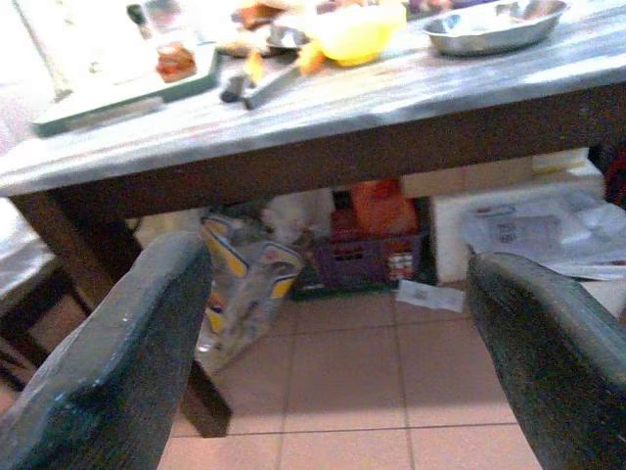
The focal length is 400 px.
Out of the spot at pixel 192,137 and the spot at pixel 51,67, the one further from the camera is the spot at pixel 51,67.
Out of the spot at pixel 305,84 and the spot at pixel 525,105, the one further from the camera is the spot at pixel 305,84.
Out of the spot at pixel 339,118 and the spot at pixel 525,430, the one further from the camera is the spot at pixel 339,118.
Seen from the camera, the spot at pixel 184,103 lies at a depth of 57.3 centimetres.
The Euclidean distance from the spot at pixel 192,137 to the spot at pixel 184,103 measures 16.5 centimetres.
As the crow flies, the spot at pixel 305,84 to the spot at pixel 339,118 is 14.9 centimetres.
